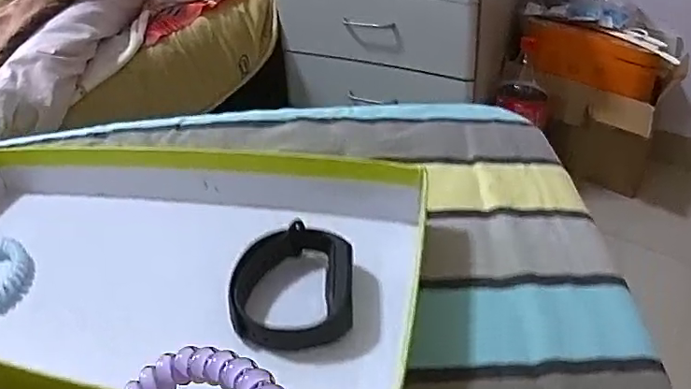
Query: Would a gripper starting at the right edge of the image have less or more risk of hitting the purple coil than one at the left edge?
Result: Less
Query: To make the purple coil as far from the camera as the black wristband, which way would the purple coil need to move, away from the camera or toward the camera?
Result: Away from the camera
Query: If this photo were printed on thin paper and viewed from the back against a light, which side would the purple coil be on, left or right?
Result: Right
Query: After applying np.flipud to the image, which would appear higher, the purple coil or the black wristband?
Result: The purple coil
